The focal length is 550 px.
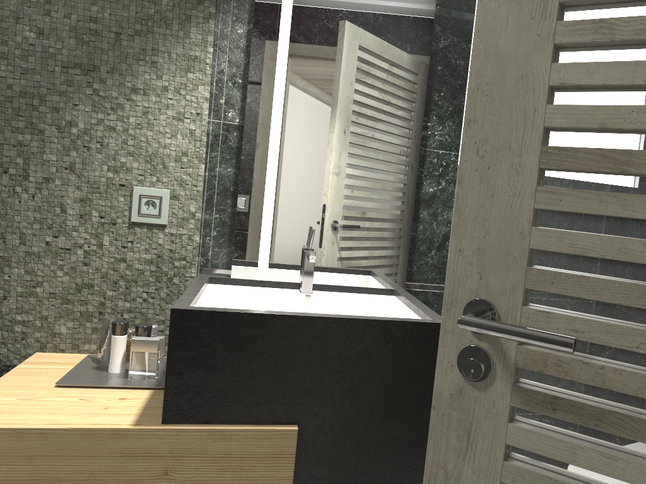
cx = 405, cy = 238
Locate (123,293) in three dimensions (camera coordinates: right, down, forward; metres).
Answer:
(-1.03, 0.21, 2.02)

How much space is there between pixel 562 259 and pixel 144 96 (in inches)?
67.3

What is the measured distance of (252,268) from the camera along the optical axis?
2.08m

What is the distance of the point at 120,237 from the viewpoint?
2006mm

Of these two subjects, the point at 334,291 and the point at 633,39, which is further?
the point at 334,291

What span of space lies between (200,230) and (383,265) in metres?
0.71

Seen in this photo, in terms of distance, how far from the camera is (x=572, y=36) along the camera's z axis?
0.86 metres

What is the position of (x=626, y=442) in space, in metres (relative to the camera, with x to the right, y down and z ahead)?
(0.34, 0.31, 0.84)

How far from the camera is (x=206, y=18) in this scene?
2.01 meters

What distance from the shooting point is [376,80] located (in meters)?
2.13

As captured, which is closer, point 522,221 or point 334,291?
point 522,221

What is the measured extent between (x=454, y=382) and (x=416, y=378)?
732 millimetres

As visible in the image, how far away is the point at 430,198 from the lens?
227 centimetres

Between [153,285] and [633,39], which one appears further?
[153,285]

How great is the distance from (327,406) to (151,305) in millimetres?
875

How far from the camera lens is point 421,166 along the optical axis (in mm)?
2255

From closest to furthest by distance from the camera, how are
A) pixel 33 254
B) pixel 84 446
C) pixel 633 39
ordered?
pixel 633 39 → pixel 84 446 → pixel 33 254

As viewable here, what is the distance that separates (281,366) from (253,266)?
62 cm

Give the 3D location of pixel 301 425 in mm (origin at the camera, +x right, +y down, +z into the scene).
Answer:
(-304, 545, 1599)

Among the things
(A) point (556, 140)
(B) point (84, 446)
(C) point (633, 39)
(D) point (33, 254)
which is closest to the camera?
(C) point (633, 39)

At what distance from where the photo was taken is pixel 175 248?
2053 mm

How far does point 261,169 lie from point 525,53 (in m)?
1.37

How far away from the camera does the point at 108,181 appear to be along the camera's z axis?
1979 millimetres
